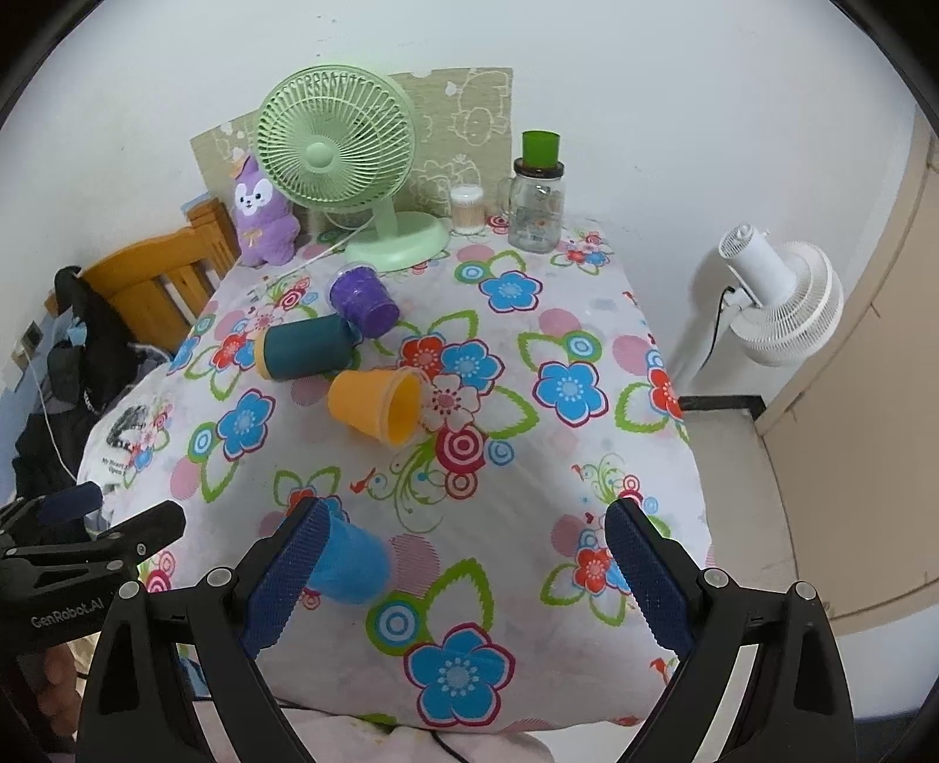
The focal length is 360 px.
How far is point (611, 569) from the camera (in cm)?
26.6
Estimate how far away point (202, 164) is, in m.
0.447
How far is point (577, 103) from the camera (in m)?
0.418
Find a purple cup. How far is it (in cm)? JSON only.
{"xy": [360, 297], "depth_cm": 39.5}
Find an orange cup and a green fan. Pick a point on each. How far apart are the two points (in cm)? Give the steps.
Orange cup: pixel (380, 401), depth ≈ 29.7 cm
Green fan: pixel (334, 136), depth ≈ 30.2 cm
Offset in the image plane ≈ 30.3 cm
Depth offset = 30.2 − 29.7 = 0.5 cm
Distance = √(offset in the image plane² + depth offset²) = √(30.3² + 0.5²) = 30.3 cm
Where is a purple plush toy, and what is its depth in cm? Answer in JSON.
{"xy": [265, 223], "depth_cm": 49.6}
